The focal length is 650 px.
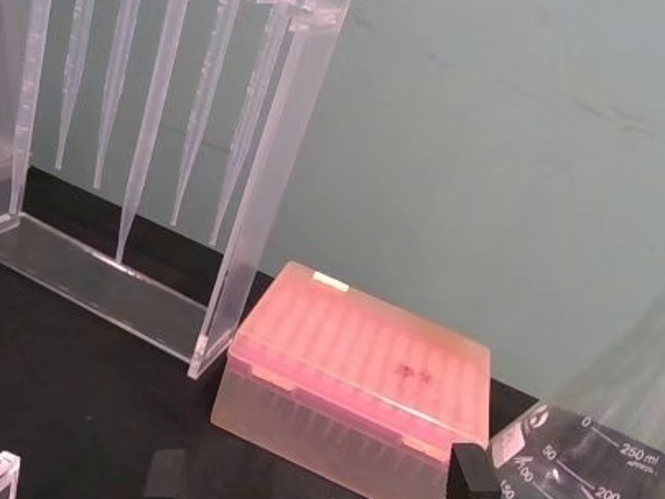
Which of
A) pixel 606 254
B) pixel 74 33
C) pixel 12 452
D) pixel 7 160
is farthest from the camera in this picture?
pixel 606 254

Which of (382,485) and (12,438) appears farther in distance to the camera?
(382,485)

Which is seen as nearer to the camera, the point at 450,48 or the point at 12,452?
the point at 12,452

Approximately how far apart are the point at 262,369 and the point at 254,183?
82 mm

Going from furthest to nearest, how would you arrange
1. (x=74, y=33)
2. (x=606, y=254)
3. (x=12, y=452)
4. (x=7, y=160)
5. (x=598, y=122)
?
(x=606, y=254)
(x=598, y=122)
(x=7, y=160)
(x=74, y=33)
(x=12, y=452)

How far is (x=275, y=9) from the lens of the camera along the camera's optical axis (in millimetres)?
262

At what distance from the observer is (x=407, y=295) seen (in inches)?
30.19

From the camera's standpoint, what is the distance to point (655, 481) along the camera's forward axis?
0.281m

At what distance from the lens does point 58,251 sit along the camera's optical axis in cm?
36.5

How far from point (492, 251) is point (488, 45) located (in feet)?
0.707

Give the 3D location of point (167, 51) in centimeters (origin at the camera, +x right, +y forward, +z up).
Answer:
(-7.4, 28.6, 8.8)

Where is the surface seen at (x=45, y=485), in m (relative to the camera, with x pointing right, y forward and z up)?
(-0.114, 0.244, -0.094)

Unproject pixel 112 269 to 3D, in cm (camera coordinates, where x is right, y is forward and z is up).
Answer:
(-12.9, 36.9, -1.2)

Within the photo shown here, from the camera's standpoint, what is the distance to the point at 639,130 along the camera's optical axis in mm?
642

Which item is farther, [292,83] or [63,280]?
[63,280]

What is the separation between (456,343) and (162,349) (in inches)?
6.02

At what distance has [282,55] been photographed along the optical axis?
0.279 metres

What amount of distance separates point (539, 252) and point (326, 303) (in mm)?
441

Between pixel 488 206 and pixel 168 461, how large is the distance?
1.956ft

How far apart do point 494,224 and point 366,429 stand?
465mm

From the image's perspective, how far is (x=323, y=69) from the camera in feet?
0.959

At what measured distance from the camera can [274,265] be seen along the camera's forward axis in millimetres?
787

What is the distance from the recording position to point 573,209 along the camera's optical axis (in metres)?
0.686
